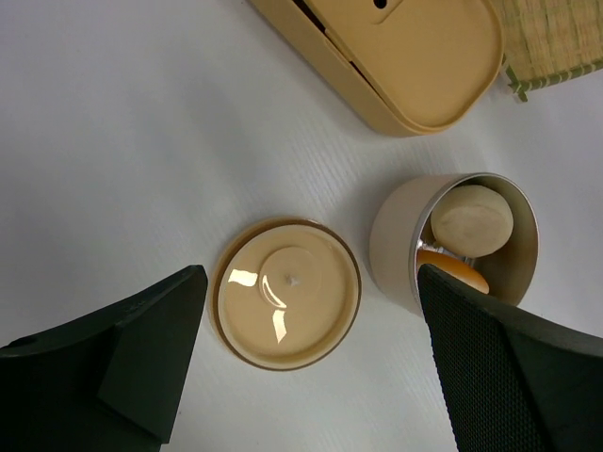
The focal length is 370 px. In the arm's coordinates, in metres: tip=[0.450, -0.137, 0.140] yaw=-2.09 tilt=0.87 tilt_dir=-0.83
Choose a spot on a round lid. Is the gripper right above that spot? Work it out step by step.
Round lid: pixel (285, 297)
Where the gripper would land: (255, 247)
Gap right in the picture ≈ 0.024 m
Gap up in the picture ≈ -0.037 m
Picture right, in the arm's axes = (cos(yaw), sin(yaw)) = (cos(-2.09), sin(-2.09)) = (-0.496, -0.868)
Picture up, in the arm's axes = (-sin(yaw), cos(yaw)) = (0.868, -0.496)
Move = gap right × picture right + gap up × picture up = 0.024 × (-0.496, -0.868) + (-0.037) × (0.868, -0.496) = (-0.044, -0.002) m
Goal = tip + move = (0.450, -0.137) + (-0.044, -0.002) = (0.406, -0.139) m
Distance to move = √((-0.044)² + (-0.002)²) = 0.044 m
Lined up (within 0.02 m)? 0.044 ≥ 0.02, so no
